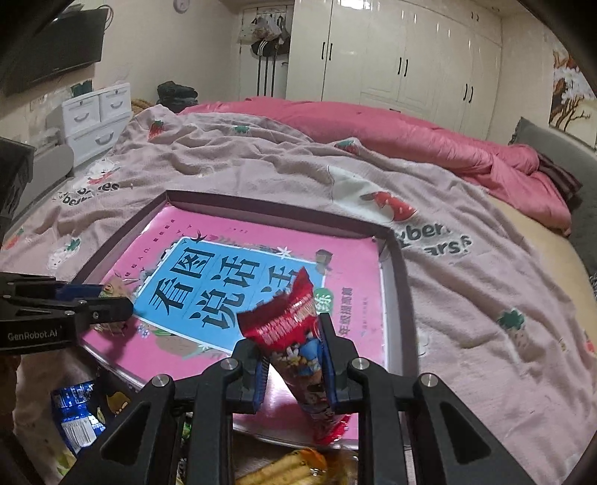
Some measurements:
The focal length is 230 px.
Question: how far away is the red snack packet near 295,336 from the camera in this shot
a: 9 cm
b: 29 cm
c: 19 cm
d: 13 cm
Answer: a

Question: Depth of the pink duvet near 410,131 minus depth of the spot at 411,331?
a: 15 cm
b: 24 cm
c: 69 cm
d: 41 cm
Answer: d

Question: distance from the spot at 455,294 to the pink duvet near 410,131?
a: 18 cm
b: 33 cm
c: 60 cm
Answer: c

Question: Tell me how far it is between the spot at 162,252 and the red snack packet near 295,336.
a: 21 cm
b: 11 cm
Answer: a

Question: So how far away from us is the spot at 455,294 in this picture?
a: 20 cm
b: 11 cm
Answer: a

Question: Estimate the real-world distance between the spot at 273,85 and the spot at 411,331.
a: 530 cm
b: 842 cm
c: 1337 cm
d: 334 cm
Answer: d

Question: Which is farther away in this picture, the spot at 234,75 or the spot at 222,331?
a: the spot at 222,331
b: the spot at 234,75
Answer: b

